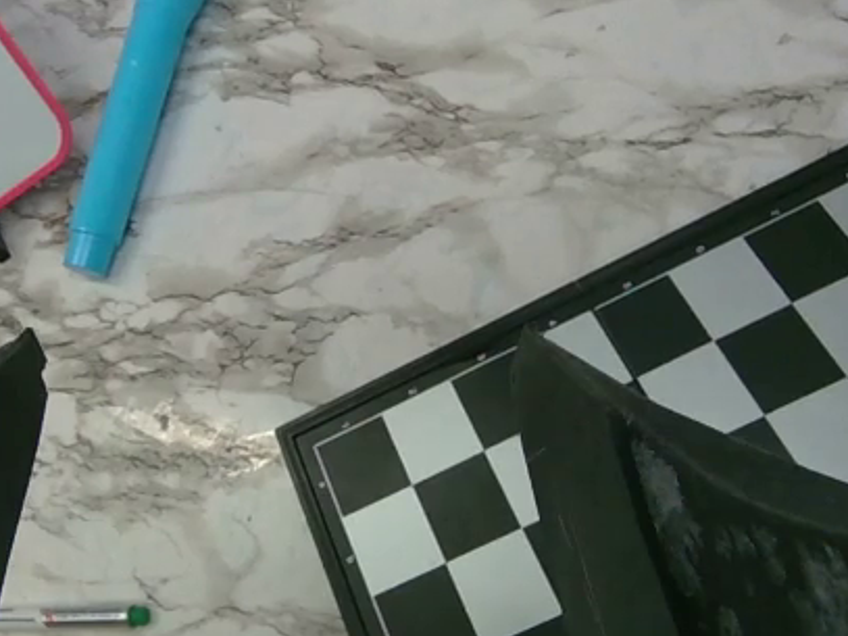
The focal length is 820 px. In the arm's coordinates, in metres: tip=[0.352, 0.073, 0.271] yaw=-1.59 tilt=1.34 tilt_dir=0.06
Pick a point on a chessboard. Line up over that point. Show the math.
Chessboard: pixel (799, 320)
Going straight down, the gripper lands at: (475, 525)
Gap right in the image ≈ 0.143 m
Gap up in the image ≈ 0.074 m
Image right, in the arm's axes = (cos(yaw), sin(yaw)) = (cos(-1.59), sin(-1.59)) = (-0.019, -1.000)
Image up, in the arm's axes = (-sin(yaw), cos(yaw)) = (1.000, -0.019)
Move = gap right · image right + gap up · image up = 0.143 · (-0.019, -1.000) + 0.074 · (1.000, -0.019) = (0.071, -0.144) m
Goal = tip + move = (0.352, 0.073) + (0.071, -0.144) = (0.423, -0.071) m
Distance to move = √(0.071² + (-0.144)²) = 0.161 m
Lined up before the move (within 0.02 m)? 0.161 ≥ 0.02, so no
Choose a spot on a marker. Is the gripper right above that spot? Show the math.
Marker: pixel (136, 616)
Going straight down, the gripper lands at: (475, 525)
Gap right in the image ≈ -0.170 m
Gap up in the image ≈ -0.032 m
Image right, in the arm's axes = (cos(yaw), sin(yaw)) = (cos(-1.59), sin(-1.59)) = (-0.019, -1.000)
Image up, in the arm's axes = (-sin(yaw), cos(yaw)) = (1.000, -0.019)
Move = gap right · image right + gap up · image up = -0.170 · (-0.019, -1.000) + (-0.032) · (1.000, -0.019) = (-0.029, 0.171) m
Goal = tip + move = (0.352, 0.073) + (-0.029, 0.171) = (0.323, 0.244) m
Distance to move = √((-0.029)² + 0.171²) = 0.173 m
Lined up (within 0.02 m)? 0.173 ≥ 0.02, so no
